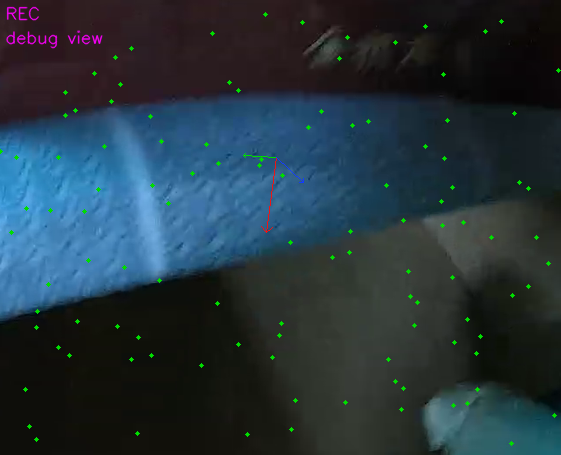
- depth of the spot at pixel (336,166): 17.7 cm
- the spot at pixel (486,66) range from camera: 19.9 cm
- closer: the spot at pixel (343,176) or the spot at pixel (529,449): the spot at pixel (343,176)
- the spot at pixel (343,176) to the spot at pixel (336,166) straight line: 0.4 cm
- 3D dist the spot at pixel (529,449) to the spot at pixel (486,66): 19.2 cm
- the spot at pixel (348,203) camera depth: 17.8 cm
